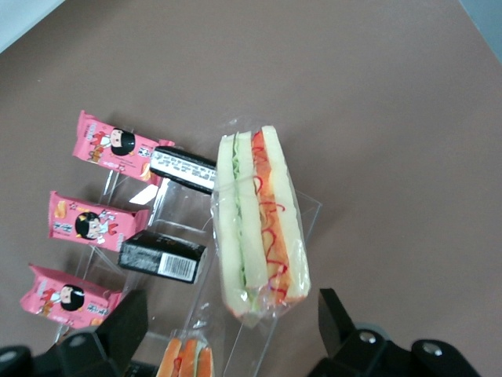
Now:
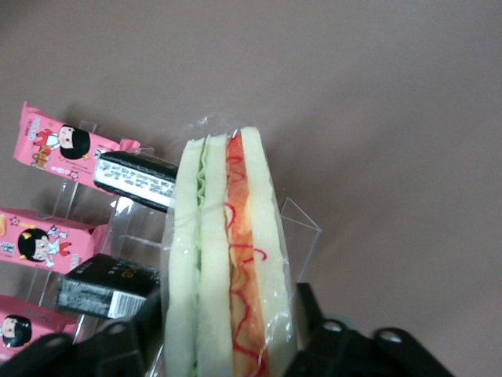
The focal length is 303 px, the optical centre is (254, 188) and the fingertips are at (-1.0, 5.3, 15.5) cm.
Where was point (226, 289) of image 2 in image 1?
[259, 227]
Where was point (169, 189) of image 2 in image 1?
[207, 173]
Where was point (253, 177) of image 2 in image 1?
[273, 159]
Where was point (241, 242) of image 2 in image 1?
[267, 200]
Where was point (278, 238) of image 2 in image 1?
[292, 198]
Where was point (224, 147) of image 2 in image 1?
[250, 140]
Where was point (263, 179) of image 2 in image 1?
[280, 160]
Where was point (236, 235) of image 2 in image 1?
[263, 196]
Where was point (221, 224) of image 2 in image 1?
[252, 189]
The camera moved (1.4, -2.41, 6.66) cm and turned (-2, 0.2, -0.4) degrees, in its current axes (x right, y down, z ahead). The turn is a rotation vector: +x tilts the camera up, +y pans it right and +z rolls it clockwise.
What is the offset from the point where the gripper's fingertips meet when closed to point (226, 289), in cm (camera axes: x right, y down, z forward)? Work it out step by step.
Match in image 1: (259, 227)
Lens distortion: small
Corrected for the turn = (259, 227) rotated by (2, -0.2, 0.4) degrees = (258, 216)
Parallax in y = 216 - 289 = -73 px
Pixels from centre = 216 - 188 = 28 px
Depth = (focal length * move down - pixels from centre * move ahead) / parallax = (303 * (-2.41) - 28 * 6.66) / (-73) = (-730.23 - 186.48) / (-73) = -916.71 / (-73) = 12.6 cm
Right of the camera = (x - centre x) * depth / focal length = (226 - 254) * 12.6 / 303 = -1.2 cm
Down from the camera = (y - centre y) * depth / focal length = (289 - 188) * 12.6 / 303 = 4.2 cm
From the fingertips = (right, down, depth) - fingertips = (-1.2, 4.2, 12.6) - (-1.0, 5.3, 15.5) = (-0.2, -1.1, -2.9) cm
Between the fingers? maybe
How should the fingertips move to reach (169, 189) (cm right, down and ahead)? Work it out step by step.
Match in image 1: (207, 173)
Lens distortion: small
Corrected for the turn = (207, 173) rotated by (2, -0.2, 0.4) degrees = (206, 162)
Parallax in x = 206 - 169 = 37 px
Pixels from centre = 206 - 254 = -48 px
Depth = (focal length * move right - pixels from centre * move ahead) / parallax = (303 * 1.4 - (-48) * 6.66) / 37 = (424.2 - (-319.68)) / 37 = 743.88 / 37 = 20.1 cm
Right of the camera = (x - centre x) * depth / focal length = (169 - 254) * 20.1 / 303 = -5.6 cm
Down from the camera = (y - centre y) * depth / focal length = (189 - 188) * 20.1 / 303 = 0.1 cm
From the fingertips = (right, down, depth) - fingertips = (-5.6, 0.1, 20.1) - (-1.0, 5.3, 15.5) = (-4.6, -5.2, 4.6) cm
Between the fingers? no
